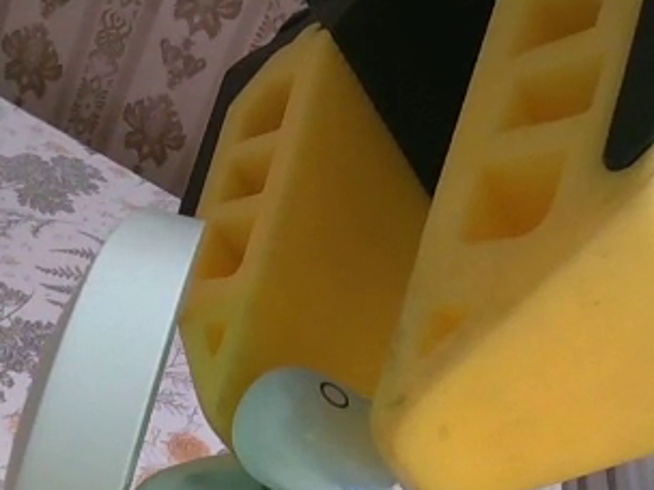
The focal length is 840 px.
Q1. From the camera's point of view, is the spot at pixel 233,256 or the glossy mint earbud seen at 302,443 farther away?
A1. the spot at pixel 233,256

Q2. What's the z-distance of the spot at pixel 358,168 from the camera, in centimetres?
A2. 12.9 cm

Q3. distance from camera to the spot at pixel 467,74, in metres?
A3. 0.144 m

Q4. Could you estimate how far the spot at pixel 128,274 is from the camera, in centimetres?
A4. 6.9 cm

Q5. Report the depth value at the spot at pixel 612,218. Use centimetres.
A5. 7.7 cm

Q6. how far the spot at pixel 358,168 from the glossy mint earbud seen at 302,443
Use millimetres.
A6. 50 mm

